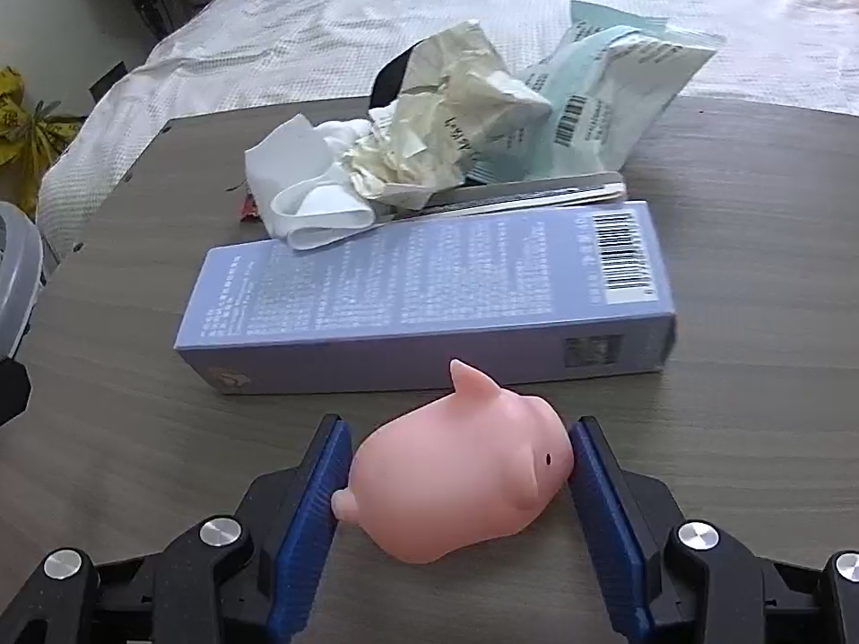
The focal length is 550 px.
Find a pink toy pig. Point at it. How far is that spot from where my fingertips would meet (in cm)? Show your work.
Where the fingertips would meet: pixel (464, 442), depth: about 12.9 cm
Pink toy pig: pixel (466, 468), depth: about 10.1 cm
Forward = object depth - fingertip depth = 10.1 - 12.9 = -2.8 cm
Right of the fingertips: about 0.0 cm
Down from the fingertips: about -0.2 cm
Distance = sqrt(forward^2 + right^2 + down^2) = sqrt((-2.8)^2 + 0.0^2 + (-0.2)^2) = 2.8 cm
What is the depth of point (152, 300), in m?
0.222
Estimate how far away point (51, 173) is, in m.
0.548
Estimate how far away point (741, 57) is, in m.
0.434
